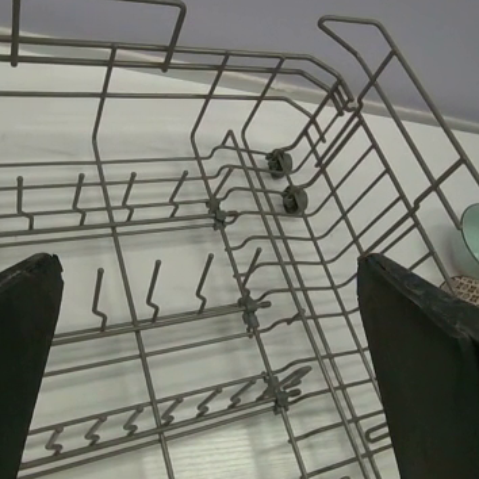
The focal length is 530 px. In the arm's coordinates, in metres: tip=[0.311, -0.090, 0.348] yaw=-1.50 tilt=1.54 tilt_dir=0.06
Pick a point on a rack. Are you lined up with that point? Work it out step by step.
Rack: pixel (207, 211)
Where the gripper would land, going straight down: (75, 468)
Offset right in the image: about 0.093 m
Offset up in the image: about 0.252 m
Image right, in the arm's axes = (cos(yaw), sin(yaw)) = (cos(-1.50), sin(-1.50)) = (0.071, -0.997)
Image up, in the arm's axes = (-sin(yaw), cos(yaw)) = (0.997, 0.071)
Move = offset right * image right + offset up * image up = 0.093 * (0.071, -0.997) + 0.252 * (0.997, 0.071) = (0.258, -0.075) m
Target = tip + move = (0.311, -0.090) + (0.258, -0.075) = (0.569, -0.165) m
Length of the move = sqrt(0.258^2 + (-0.075)^2) = 0.269 m
Lined up (within 0.02 m)? 0.269 >= 0.02, so no
